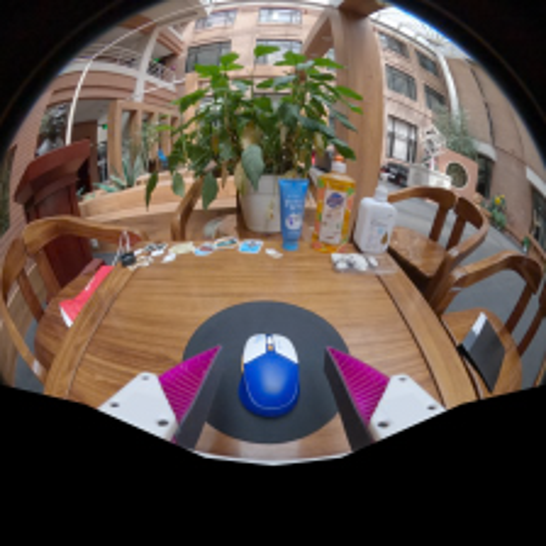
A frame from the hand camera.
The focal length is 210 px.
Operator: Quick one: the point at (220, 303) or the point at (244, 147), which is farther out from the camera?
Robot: The point at (244, 147)
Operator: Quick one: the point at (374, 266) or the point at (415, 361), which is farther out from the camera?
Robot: The point at (374, 266)
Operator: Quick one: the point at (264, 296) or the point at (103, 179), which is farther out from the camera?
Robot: The point at (103, 179)
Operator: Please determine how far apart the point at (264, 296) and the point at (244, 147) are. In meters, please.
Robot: 0.620 m
